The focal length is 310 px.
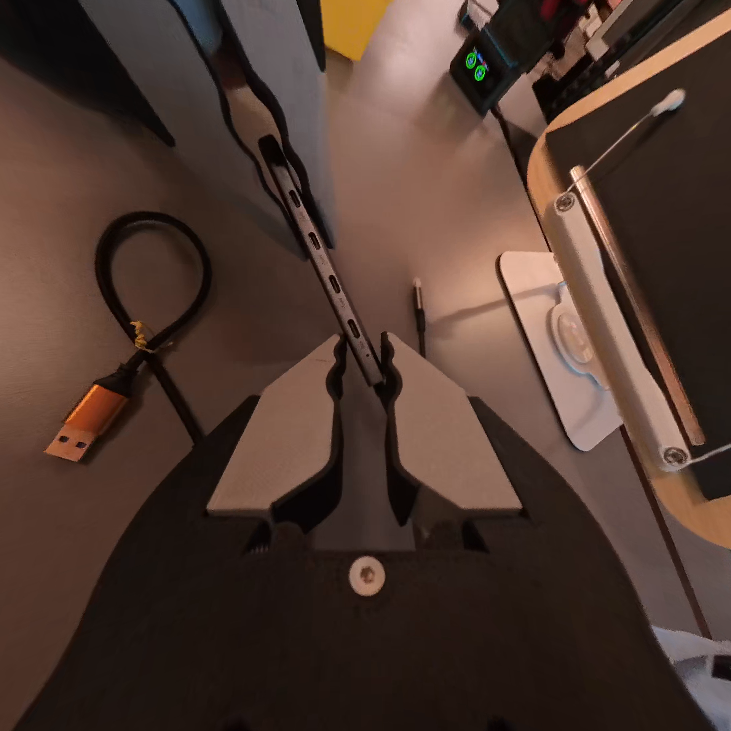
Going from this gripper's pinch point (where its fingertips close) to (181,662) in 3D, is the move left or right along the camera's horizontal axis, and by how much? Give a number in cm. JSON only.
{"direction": "left", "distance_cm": 2.4}

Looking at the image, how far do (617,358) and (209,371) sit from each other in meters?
0.26

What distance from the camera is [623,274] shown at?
0.733 ft

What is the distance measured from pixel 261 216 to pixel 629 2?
0.89 m

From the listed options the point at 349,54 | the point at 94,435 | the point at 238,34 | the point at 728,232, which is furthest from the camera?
the point at 349,54

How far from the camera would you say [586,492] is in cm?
29.7

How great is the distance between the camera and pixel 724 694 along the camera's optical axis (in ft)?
0.46

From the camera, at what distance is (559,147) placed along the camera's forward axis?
9.48 inches

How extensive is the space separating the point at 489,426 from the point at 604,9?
290.4 centimetres

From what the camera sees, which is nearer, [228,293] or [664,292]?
[228,293]

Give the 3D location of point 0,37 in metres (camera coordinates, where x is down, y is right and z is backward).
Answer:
(-0.165, -0.184, -0.155)

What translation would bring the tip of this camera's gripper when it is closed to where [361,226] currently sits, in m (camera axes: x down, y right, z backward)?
(-0.097, -0.003, -0.093)

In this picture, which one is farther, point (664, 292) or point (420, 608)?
point (664, 292)

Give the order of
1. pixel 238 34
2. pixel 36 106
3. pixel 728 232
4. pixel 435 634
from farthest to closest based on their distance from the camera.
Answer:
pixel 728 232, pixel 36 106, pixel 238 34, pixel 435 634

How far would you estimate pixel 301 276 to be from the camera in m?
0.20

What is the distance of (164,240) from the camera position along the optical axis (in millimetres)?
168

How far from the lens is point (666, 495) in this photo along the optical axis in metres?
0.22

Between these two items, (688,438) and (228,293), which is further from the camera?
(688,438)

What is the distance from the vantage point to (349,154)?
0.26 metres

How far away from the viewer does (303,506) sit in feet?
0.22

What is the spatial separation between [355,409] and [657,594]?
1.236ft

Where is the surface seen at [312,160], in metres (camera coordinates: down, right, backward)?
(-0.085, -0.022, -0.127)

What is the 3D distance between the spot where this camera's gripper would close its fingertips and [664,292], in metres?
0.22

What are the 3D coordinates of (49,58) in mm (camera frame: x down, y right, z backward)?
(-164, -168, -164)

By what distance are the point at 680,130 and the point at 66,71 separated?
1.244 feet

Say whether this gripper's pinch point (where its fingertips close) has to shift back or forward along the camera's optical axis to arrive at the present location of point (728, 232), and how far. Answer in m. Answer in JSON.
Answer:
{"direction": "forward", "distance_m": 0.047}

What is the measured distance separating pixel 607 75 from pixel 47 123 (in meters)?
0.86
